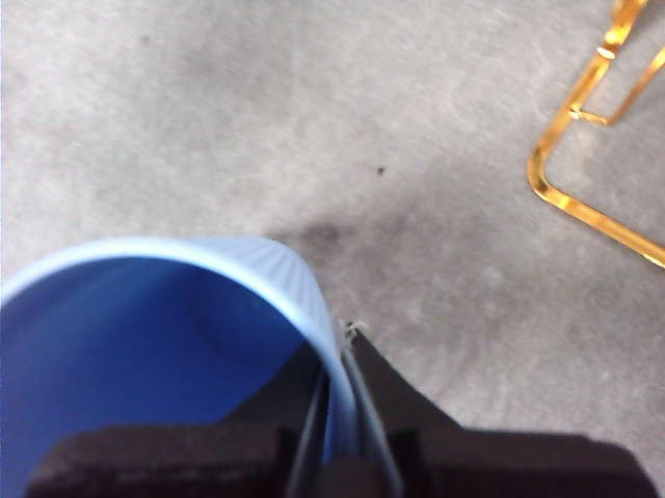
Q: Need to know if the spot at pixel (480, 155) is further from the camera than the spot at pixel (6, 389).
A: yes
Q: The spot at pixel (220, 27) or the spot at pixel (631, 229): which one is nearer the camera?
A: spot at pixel (631, 229)
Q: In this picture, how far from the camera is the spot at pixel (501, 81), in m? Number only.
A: 0.194
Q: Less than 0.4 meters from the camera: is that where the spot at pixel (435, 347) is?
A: yes
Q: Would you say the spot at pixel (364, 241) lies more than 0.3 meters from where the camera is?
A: no
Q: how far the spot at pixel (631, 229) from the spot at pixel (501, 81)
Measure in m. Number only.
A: 0.077
